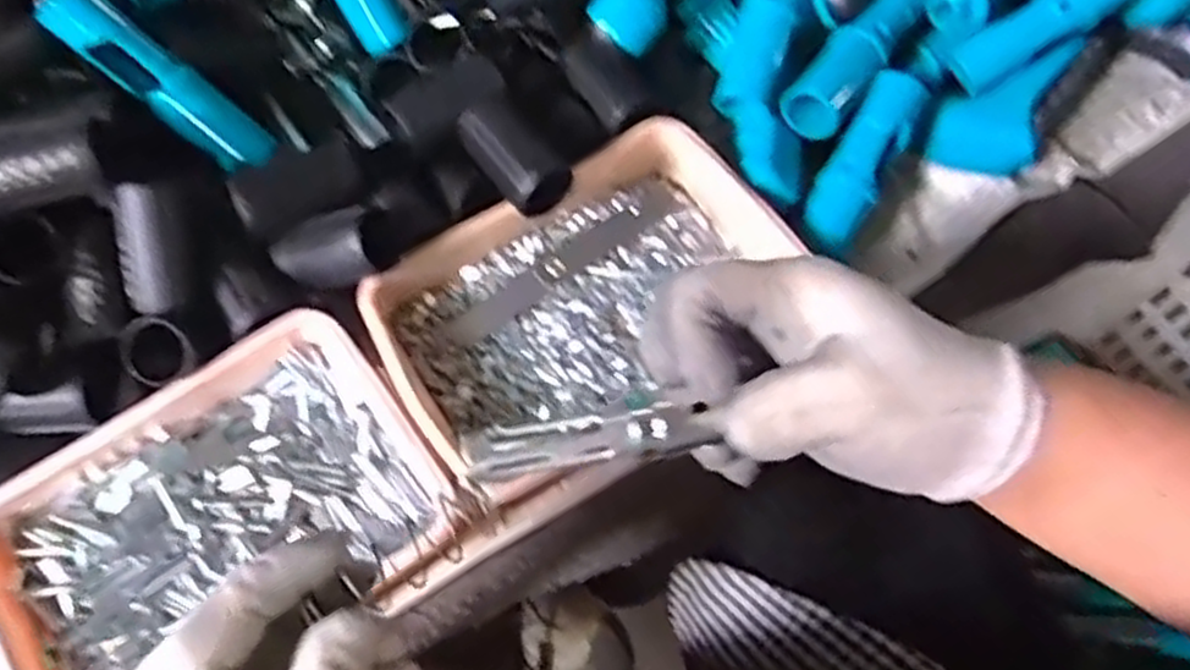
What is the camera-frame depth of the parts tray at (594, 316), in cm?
46.0
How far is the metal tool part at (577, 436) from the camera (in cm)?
31.5
